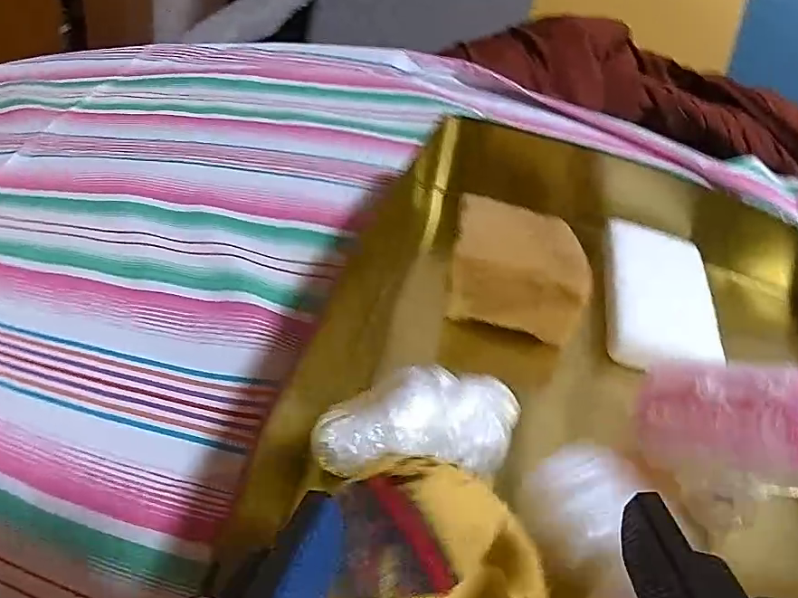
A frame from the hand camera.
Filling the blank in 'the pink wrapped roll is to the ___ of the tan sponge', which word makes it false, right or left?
Left
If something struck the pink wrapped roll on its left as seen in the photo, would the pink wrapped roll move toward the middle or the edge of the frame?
The edge
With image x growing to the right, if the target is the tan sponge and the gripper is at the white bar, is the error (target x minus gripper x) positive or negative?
Negative
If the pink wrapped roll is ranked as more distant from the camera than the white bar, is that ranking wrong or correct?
Wrong
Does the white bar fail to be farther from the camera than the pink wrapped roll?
No
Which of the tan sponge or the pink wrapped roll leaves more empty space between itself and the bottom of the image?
The tan sponge
